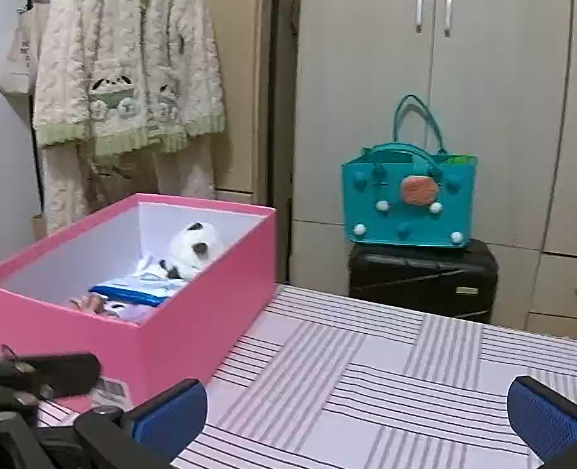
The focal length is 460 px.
**Question:** Is the point at (374, 269) at a shallower depth than the point at (241, 317)? Write 1 for yes and 0 for no.
**Answer:** 0

**Question:** Report the point-to-point distance between the point at (237, 459) and the point at (498, 236). (Unit: centimetres) Roughly is fine.
**Answer:** 105 centimeters

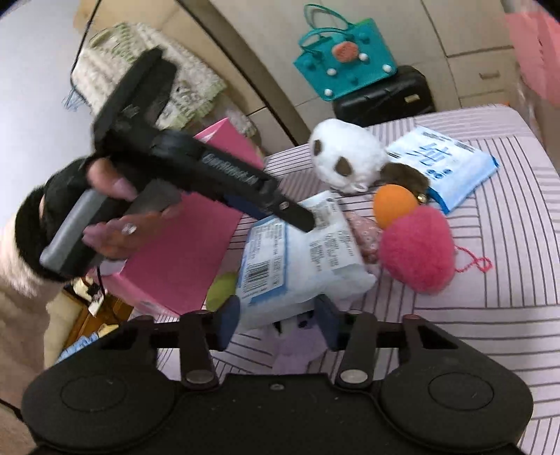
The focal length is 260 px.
**Question:** Is the point at (460, 265) at a shallower depth than the point at (352, 49)? Write 1 for yes and 0 for no.
**Answer:** 1

**Question:** Report the point-to-point distance between the point at (352, 49) and the point at (159, 140). (Unit: centimetres) Roughly is fine.
**Answer:** 78 centimeters

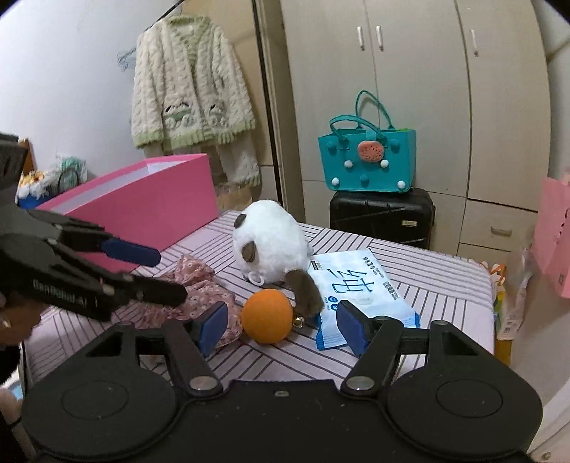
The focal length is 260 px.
**Question:** Is the point at (299, 293) at a shallower depth than the point at (378, 137)? Write 1 for yes and 0 for no.
**Answer:** 1

**Question:** Report the point-to-point distance between the point at (314, 188) and the point at (378, 137). (Unit: centimetres) Roughly is fine.
**Answer:** 44 centimeters

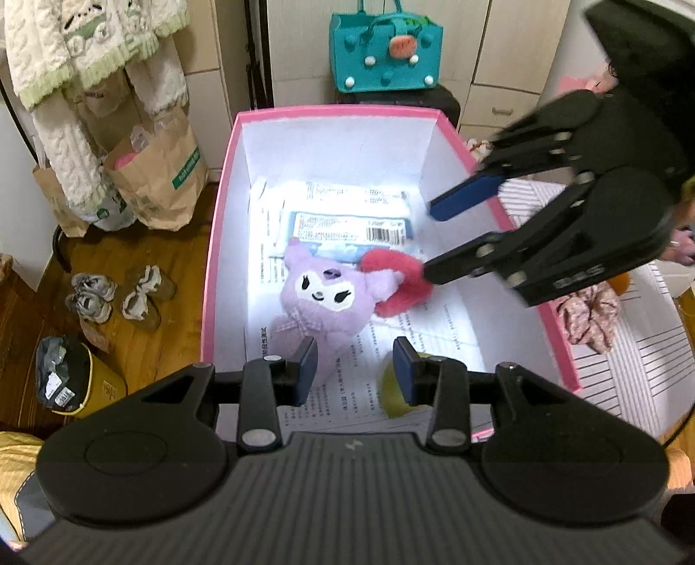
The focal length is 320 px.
**Question:** Is the point at (372, 211) at a shallower depth than the point at (474, 132)? Write 1 for yes and 0 for no.
**Answer:** 1

**Question:** Report the point-to-point distance between the point at (115, 247) and the point at (593, 342). (Unit: centimetres) Roughly is fine.
**Answer:** 152 centimeters

